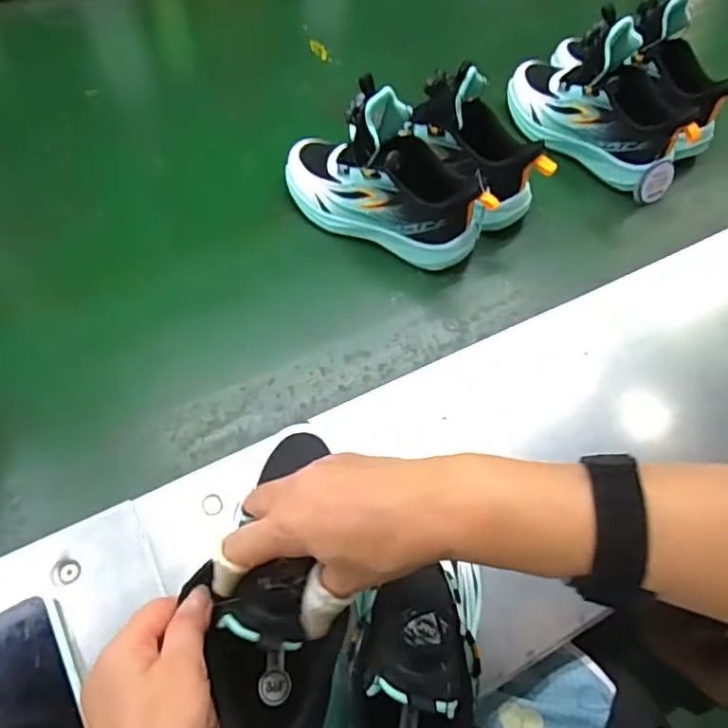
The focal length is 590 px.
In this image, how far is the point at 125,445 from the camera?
51.3cm

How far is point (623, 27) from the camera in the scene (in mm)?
594

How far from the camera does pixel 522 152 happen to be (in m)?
0.557

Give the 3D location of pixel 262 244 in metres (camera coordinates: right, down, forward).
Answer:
(-0.107, -0.126, 0.618)

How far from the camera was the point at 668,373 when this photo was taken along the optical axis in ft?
1.788

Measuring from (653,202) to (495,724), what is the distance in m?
0.540

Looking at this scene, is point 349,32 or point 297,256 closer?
point 297,256

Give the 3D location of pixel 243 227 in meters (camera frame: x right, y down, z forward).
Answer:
(-0.129, -0.145, 0.625)

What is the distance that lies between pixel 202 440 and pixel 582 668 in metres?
0.344

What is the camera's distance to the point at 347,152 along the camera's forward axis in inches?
22.52

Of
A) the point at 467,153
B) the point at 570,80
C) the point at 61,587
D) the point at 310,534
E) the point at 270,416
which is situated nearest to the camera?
the point at 310,534

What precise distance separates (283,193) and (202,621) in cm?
45.1

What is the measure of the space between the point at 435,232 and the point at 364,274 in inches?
3.37

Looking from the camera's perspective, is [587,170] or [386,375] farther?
[587,170]

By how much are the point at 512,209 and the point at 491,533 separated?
16.86 inches

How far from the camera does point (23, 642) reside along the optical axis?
0.384m

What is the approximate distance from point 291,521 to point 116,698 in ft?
0.390

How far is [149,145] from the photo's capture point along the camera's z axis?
2.309ft

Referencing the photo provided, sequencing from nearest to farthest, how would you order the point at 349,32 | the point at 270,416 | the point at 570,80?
the point at 270,416 < the point at 570,80 < the point at 349,32

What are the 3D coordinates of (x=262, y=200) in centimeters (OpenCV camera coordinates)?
(-11.1, -17.8, 63.8)

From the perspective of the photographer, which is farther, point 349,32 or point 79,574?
point 349,32

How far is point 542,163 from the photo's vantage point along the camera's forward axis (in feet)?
1.834

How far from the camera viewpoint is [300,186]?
0.609 meters
